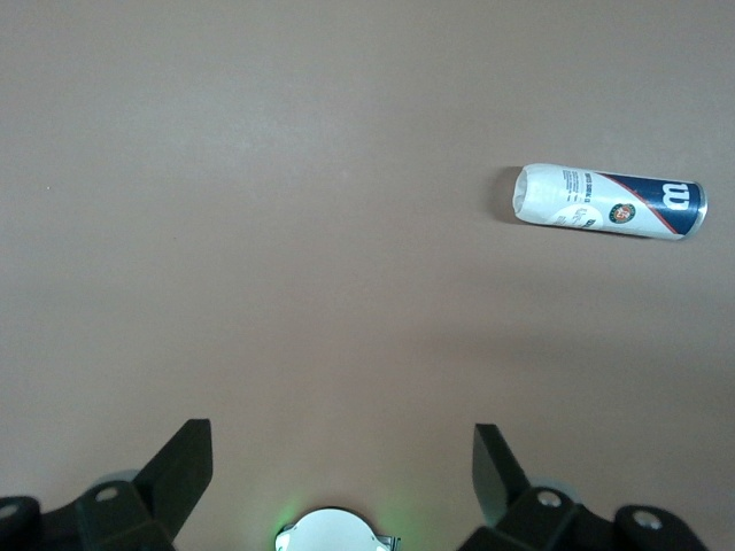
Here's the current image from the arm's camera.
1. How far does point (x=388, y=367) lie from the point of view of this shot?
around 669mm
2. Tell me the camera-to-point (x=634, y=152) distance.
around 591mm
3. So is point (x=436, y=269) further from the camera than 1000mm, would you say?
no
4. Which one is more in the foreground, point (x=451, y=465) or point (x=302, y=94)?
point (x=302, y=94)
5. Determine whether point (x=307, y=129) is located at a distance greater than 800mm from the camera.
no
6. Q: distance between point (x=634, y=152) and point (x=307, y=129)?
around 442mm
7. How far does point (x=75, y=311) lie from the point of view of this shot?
around 681mm
